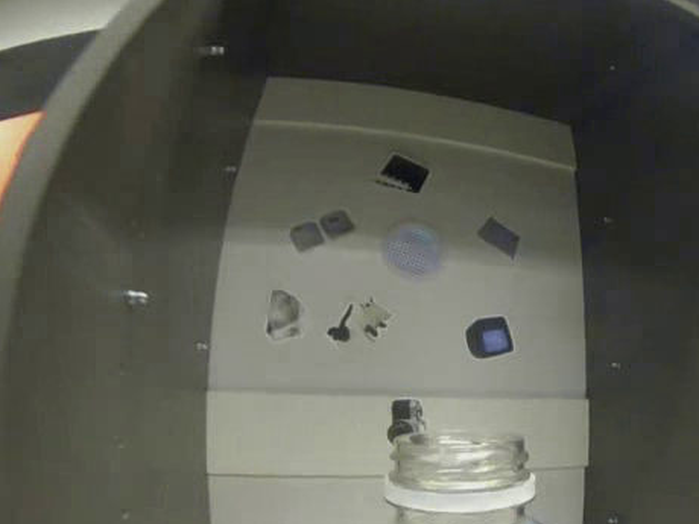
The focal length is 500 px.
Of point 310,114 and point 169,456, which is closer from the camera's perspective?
point 169,456

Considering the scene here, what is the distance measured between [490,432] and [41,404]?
0.36m

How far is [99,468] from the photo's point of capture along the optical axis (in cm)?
16.1

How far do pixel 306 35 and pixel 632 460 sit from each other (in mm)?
522

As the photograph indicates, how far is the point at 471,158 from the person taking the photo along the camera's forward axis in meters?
0.51

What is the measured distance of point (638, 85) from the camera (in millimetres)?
402

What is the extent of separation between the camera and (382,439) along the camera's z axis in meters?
0.37

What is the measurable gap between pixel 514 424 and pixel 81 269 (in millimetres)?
370

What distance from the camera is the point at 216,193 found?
0.38 m

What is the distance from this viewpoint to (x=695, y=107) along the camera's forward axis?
320 mm

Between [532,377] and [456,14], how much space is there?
378 mm

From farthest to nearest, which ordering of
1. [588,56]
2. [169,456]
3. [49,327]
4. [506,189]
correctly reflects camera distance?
[506,189] > [588,56] > [169,456] > [49,327]

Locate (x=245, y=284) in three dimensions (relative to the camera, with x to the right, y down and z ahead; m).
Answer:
(-0.091, 0.019, 0.420)

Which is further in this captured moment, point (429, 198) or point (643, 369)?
point (429, 198)

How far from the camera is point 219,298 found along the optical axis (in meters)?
0.41

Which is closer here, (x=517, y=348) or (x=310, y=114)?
(x=517, y=348)

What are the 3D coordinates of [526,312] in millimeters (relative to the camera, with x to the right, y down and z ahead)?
(168, 51, 440)

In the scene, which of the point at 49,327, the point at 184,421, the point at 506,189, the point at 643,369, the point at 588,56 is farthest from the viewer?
the point at 506,189

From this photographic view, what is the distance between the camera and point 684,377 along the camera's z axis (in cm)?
29.0

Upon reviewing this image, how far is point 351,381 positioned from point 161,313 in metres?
0.19

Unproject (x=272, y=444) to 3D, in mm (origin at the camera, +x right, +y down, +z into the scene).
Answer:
(-67, 160, 361)

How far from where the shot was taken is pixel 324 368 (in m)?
0.40

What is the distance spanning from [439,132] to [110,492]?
47.6cm
